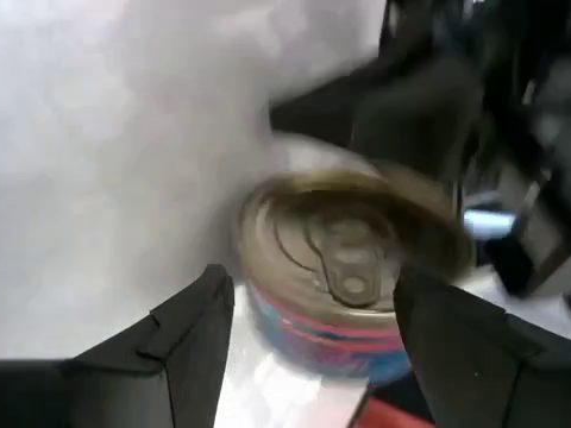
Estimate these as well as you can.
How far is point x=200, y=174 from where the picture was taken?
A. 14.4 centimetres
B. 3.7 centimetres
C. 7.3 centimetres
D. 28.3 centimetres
A. 14.4 centimetres

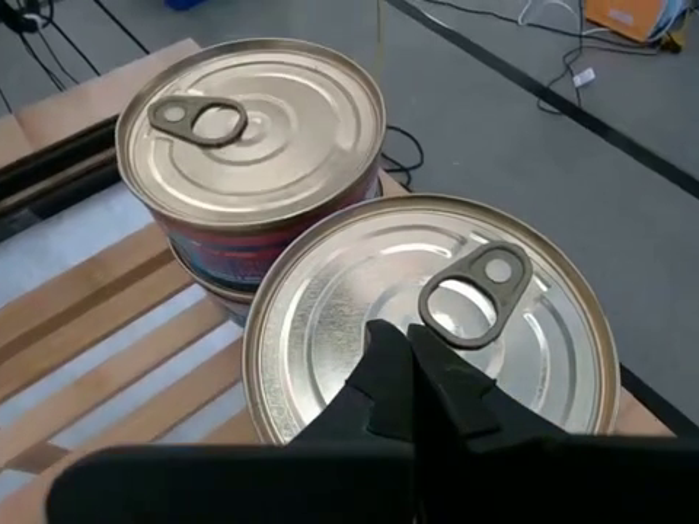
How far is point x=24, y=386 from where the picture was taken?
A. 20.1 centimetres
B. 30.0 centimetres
A. 20.1 centimetres

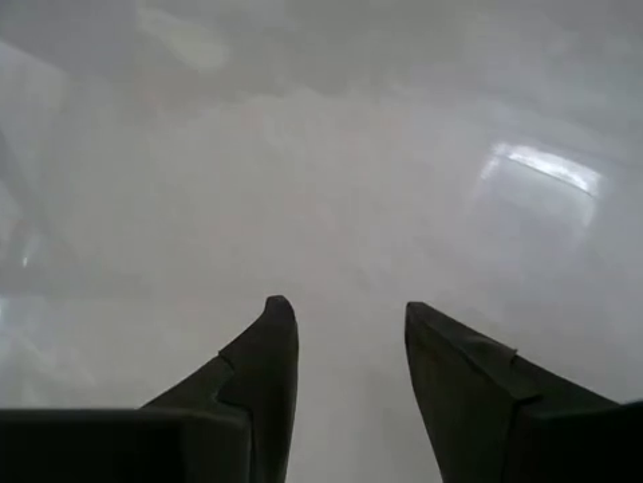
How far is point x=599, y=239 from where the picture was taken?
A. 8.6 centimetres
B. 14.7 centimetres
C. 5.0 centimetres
B. 14.7 centimetres

